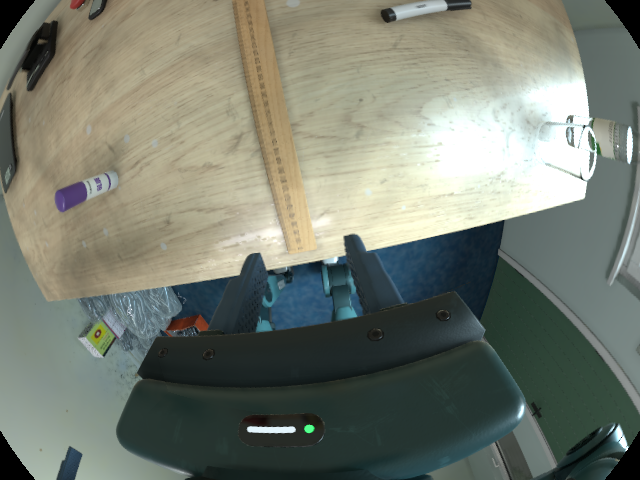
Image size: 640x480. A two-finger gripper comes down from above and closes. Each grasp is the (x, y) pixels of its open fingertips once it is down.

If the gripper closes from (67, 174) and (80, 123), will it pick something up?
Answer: No

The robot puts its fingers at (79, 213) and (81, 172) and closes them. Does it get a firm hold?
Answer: Yes

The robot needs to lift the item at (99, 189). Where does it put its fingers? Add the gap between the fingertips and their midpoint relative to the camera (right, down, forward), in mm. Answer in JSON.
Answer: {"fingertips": [[74, 173], [83, 212]], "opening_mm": 47, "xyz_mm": [-267, -52, 140]}

